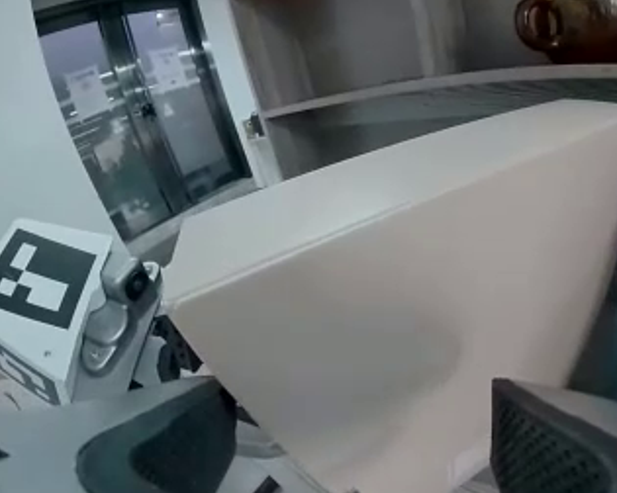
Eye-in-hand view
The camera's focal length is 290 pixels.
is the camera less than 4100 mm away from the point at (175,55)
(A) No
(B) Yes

B

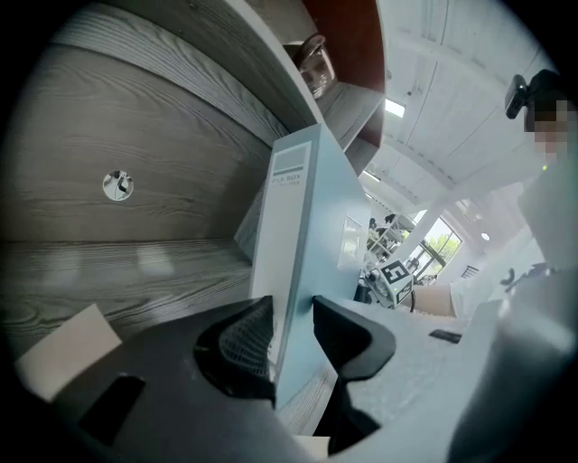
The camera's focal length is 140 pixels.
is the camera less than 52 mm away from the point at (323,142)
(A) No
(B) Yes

A

